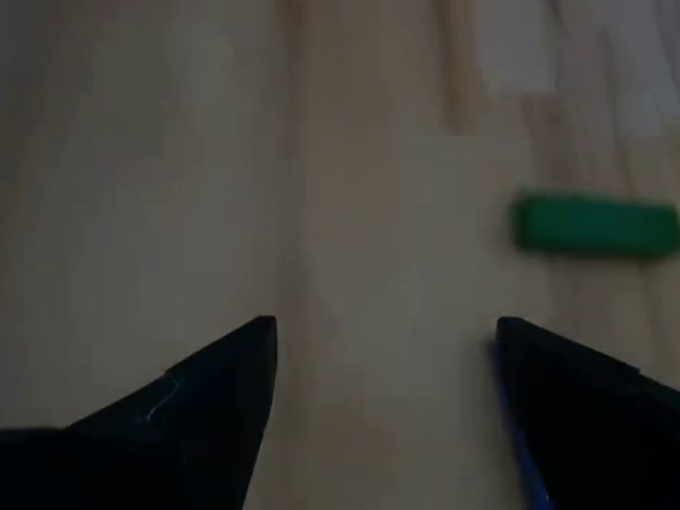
Input: Give me the difference in range between the point at (554, 255) and the point at (129, 347), the first being farther. Give it in mm.
Output: about 31mm
